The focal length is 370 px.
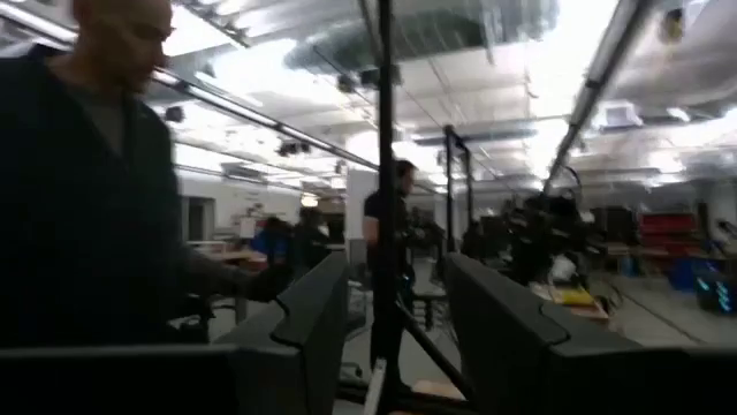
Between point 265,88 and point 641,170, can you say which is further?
point 641,170

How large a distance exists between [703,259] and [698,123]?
6.276ft

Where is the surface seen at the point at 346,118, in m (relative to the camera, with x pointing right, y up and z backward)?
(-0.261, 1.102, -4.739)

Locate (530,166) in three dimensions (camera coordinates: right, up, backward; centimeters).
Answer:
(231.5, 54.7, -527.1)

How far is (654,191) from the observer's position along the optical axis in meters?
5.187

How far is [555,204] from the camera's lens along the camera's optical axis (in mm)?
762

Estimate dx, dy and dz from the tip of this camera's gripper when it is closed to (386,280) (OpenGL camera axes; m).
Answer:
(0.035, -0.155, -0.753)

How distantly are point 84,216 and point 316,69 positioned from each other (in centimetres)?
295.2

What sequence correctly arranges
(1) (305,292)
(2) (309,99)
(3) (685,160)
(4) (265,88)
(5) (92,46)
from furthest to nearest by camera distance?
(3) (685,160)
(2) (309,99)
(4) (265,88)
(5) (92,46)
(1) (305,292)

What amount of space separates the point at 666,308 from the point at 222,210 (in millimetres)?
6104

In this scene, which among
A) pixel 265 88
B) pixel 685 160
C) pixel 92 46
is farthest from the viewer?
pixel 685 160

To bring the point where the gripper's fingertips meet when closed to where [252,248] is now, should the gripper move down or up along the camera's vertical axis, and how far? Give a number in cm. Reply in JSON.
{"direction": "down", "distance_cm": 50.7}

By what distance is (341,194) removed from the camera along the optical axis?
18.411 ft

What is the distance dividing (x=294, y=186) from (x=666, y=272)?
5582mm

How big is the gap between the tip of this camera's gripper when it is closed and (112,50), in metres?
0.716

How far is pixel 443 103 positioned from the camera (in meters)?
4.387

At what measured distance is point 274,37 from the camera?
2.854m

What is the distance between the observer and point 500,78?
3.803m

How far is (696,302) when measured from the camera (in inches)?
207.25

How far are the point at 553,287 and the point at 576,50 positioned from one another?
204.3cm

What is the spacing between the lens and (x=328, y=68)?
324.7 cm

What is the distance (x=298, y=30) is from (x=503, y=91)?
2.378m

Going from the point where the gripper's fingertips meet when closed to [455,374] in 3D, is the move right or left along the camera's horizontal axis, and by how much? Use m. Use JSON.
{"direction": "right", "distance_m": 0.179}

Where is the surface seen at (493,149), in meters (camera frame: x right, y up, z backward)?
(1.762, 0.777, -5.187)

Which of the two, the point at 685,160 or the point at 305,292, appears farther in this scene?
the point at 685,160

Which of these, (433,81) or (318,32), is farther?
(433,81)

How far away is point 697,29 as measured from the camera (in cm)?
308.4
